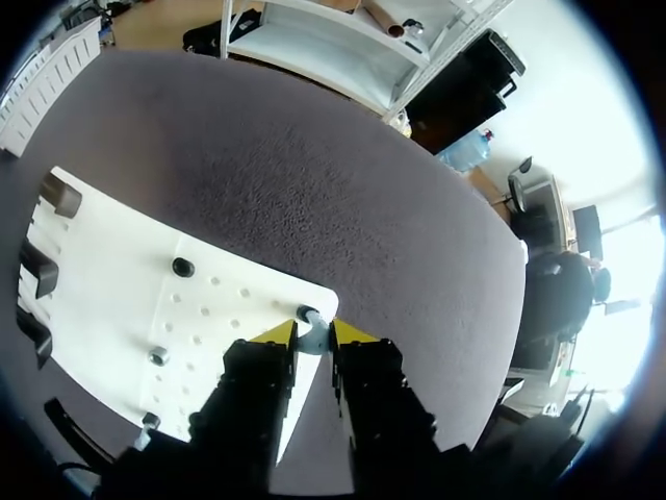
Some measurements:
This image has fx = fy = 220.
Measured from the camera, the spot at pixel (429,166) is 21.1 cm away.
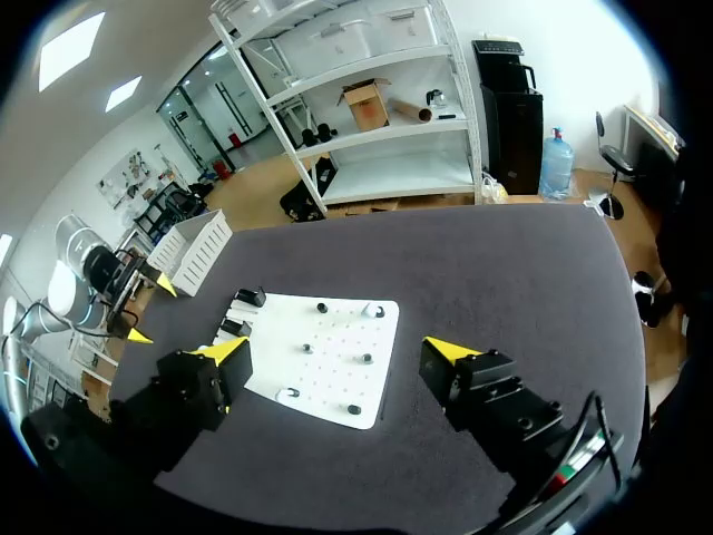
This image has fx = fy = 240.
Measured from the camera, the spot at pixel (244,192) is 291.9 cm away.
